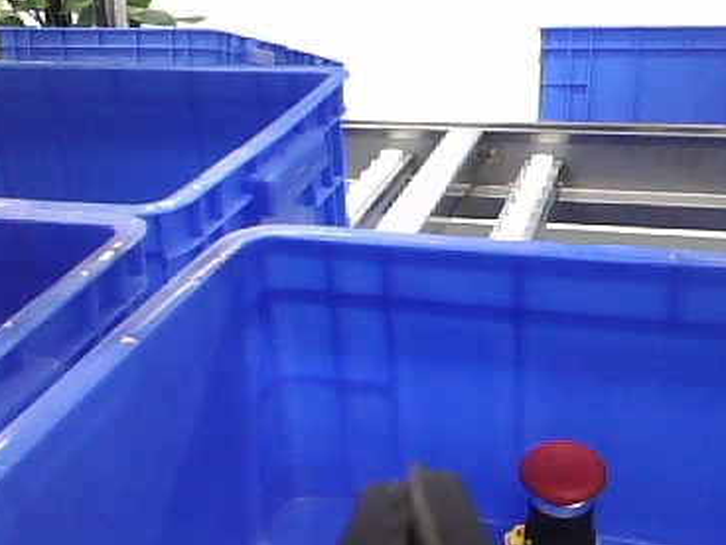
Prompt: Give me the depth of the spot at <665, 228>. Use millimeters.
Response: 943 mm

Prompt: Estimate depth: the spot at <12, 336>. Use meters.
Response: 0.361 m

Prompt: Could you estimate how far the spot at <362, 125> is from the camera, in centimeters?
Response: 93.8 cm

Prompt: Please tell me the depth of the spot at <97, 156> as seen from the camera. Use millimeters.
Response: 788 mm

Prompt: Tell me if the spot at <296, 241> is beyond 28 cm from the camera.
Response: yes

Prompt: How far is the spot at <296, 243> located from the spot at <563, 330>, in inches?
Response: 4.9 in

